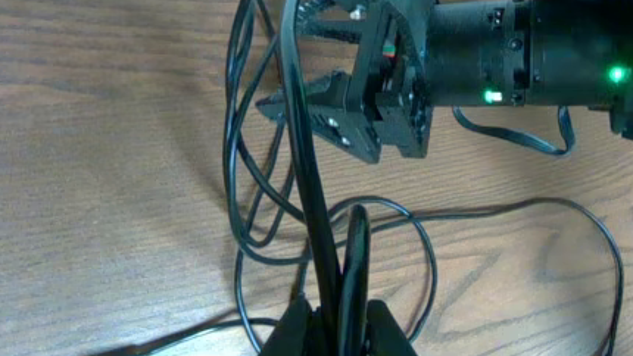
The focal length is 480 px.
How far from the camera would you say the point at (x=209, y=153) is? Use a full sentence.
The camera sees the point at (x=209, y=153) at a depth of 35.8 cm.

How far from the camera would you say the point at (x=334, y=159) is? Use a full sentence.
The camera sees the point at (x=334, y=159) at a depth of 39.6 cm.

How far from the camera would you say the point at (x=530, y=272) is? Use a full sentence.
The camera sees the point at (x=530, y=272) at a depth of 45.4 cm.

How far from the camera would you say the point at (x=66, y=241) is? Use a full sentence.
The camera sees the point at (x=66, y=241) at a depth of 31.2 cm.

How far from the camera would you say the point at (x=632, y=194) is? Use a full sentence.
The camera sees the point at (x=632, y=194) at a depth of 53.6 cm.

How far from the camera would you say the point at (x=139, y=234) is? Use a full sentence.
The camera sees the point at (x=139, y=234) at a depth of 32.9 cm.

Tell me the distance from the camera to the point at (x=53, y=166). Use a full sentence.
The image puts the point at (x=53, y=166) at a depth of 31.7 cm.

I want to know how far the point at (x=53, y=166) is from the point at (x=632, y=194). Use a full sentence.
Between the point at (x=53, y=166) and the point at (x=632, y=194), the distance is 58.1 cm.

